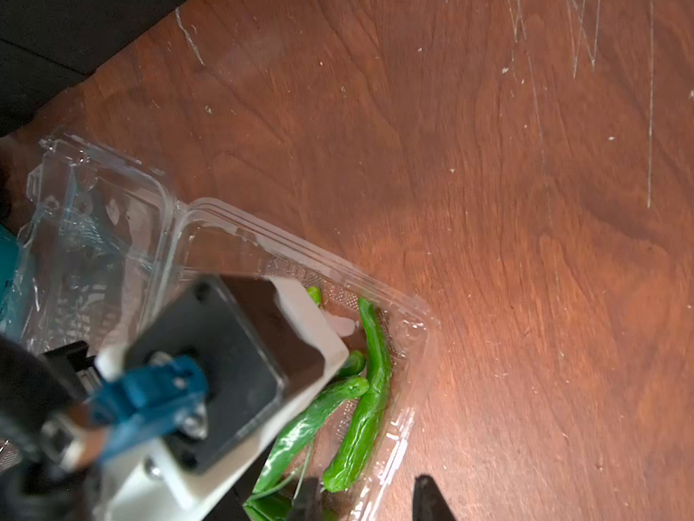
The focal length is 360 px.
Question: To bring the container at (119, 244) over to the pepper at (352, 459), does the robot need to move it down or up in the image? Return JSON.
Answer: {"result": "down"}

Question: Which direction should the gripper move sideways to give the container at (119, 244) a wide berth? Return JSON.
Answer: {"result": "right"}

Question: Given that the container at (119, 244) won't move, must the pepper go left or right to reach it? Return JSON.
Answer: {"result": "left"}

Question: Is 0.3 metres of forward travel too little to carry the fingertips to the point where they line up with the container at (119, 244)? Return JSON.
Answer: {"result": false}

